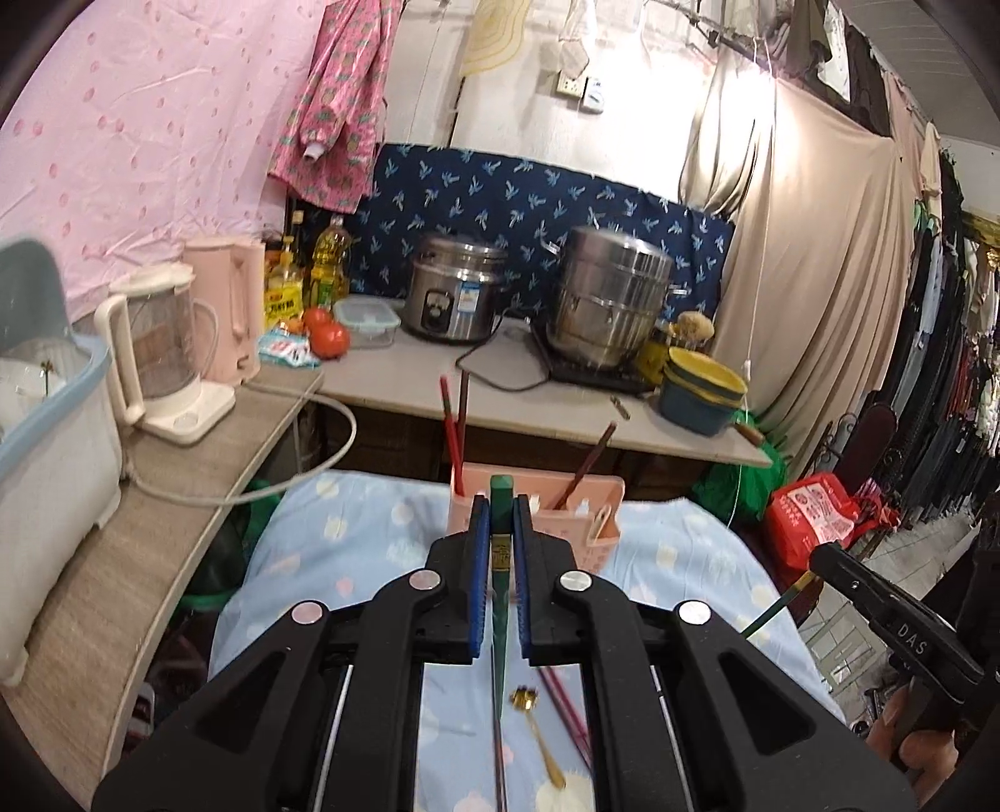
Of the two, the gold spoon and the steel steamer pot, the farther is the steel steamer pot.
Comparing how far the pink utensil basket and the counter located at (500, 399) are from the camera, the nearer is the pink utensil basket.
From the image, the width of the rice cooker is estimated at 0.21 metres.
The estimated depth of the rice cooker from the camera is 0.88 metres.
